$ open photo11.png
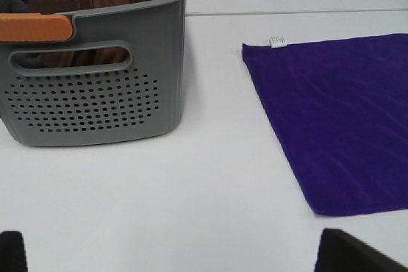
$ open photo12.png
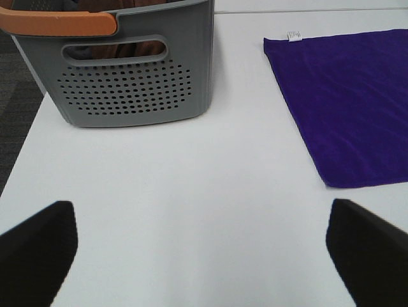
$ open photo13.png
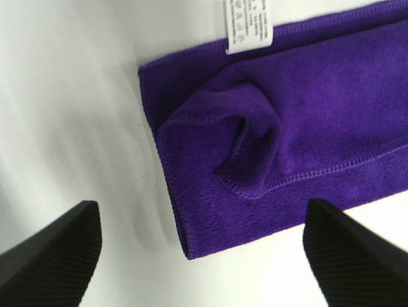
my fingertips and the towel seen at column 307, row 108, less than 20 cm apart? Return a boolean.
true
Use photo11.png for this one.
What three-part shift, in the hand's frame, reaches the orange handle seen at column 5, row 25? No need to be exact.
left by 14 cm, then up by 7 cm, then forward by 25 cm
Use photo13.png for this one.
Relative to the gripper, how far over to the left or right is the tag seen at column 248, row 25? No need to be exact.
right by 3 cm
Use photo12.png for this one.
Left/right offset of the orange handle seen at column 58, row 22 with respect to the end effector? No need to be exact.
left by 14 cm
